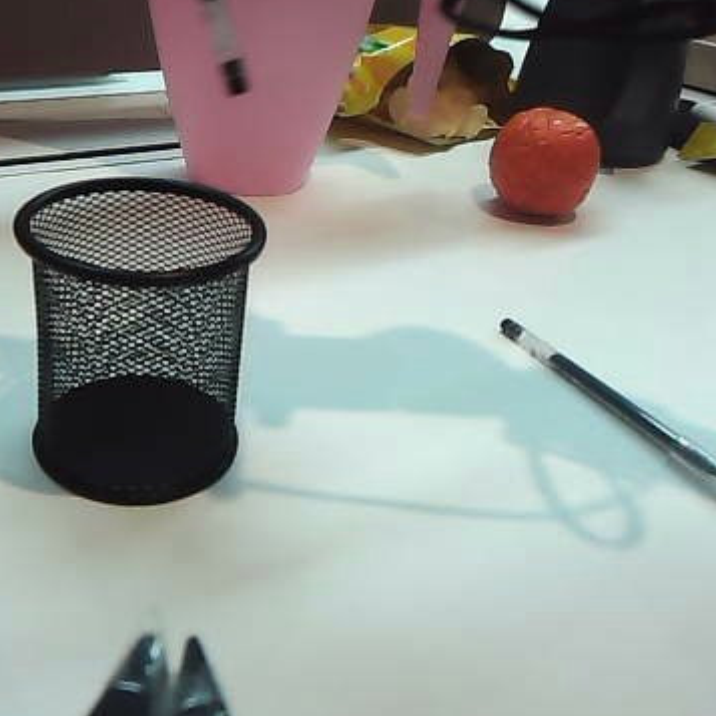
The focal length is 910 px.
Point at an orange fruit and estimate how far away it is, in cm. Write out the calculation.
Pixel: (546, 151)
Edges: (526, 213), (561, 110)
Apparent size = √((561 - 526)² + (213 - 110)²) = 109 px
Physical size ≈ 7.0 cm
Depth = focal length · physical size / apparent size = 910 · 7.0 / 109 = 58.4 cm
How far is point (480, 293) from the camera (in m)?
0.520
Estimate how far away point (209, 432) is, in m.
0.354
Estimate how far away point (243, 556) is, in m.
0.323
